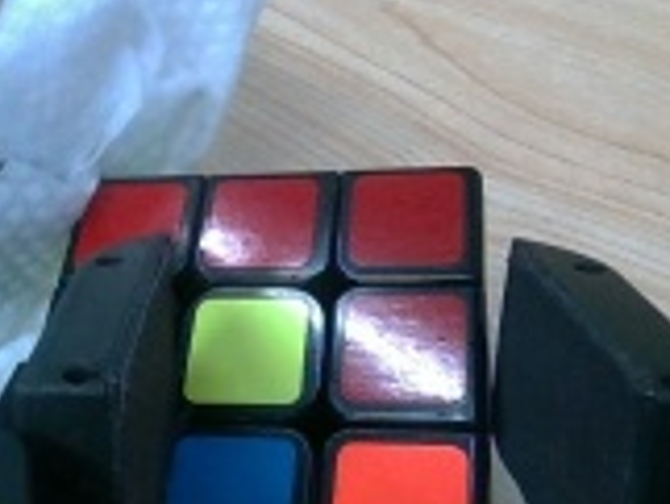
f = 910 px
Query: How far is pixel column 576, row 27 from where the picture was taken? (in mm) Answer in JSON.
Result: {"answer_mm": 210}
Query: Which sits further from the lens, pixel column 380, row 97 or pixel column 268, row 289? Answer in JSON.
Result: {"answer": "pixel column 380, row 97"}
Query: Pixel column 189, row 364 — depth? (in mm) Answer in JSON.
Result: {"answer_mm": 96}
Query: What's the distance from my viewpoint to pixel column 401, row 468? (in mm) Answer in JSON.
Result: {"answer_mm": 88}
